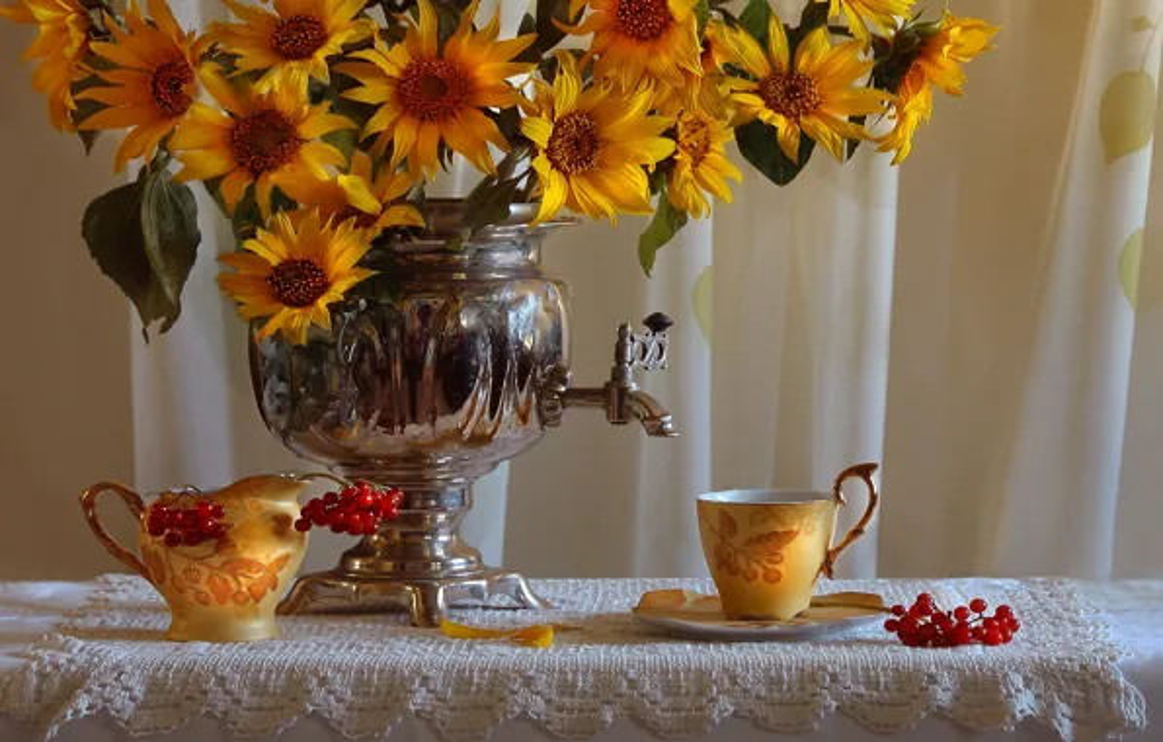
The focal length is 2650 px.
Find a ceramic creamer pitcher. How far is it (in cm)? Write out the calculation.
Pixel: (213, 553)
Opposite edges: (90, 526), (297, 569)
Apparent size = √((297 − 90)² + (569 − 526)²) = 211 px
Real size ≈ 11.9 cm
Distance from the camera = focal length × real size ÷ apparent size = 2650 × 11.9 ÷ 211 = 149.5 cm
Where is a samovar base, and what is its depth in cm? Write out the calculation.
Pixel: (408, 594)
Opposite edges: (283, 598), (549, 602)
Apparent size = √((549 − 283)² + (602 − 598)²) = 266 px
Real size ≈ 16.0 cm
Distance from the camera = focal length × real size ÷ apparent size = 2650 × 16.0 ÷ 266 = 159.4 cm
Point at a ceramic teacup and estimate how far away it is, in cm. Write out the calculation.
Pixel: (775, 543)
Opposite edges: (715, 580), (875, 485)
Apparent size = √((875 − 715)² + (580 − 485)²) = 186 px
Real size ≈ 10.8 cm
Distance from the camera = focal length × real size ÷ apparent size = 2650 × 10.8 ÷ 186 = 153.9 cm
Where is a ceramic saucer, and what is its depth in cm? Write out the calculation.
Pixel: (722, 629)
Opposite edges: (635, 618), (882, 618)
Apparent size = 882 − 635 = 247 px
Real size ≈ 14.4 cm
Distance from the camera = focal length × real size ÷ apparent size = 2650 × 14.4 ÷ 247 = 154.5 cm
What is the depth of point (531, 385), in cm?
158.9
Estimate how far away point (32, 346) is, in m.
2.063
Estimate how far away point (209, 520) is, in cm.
147.7
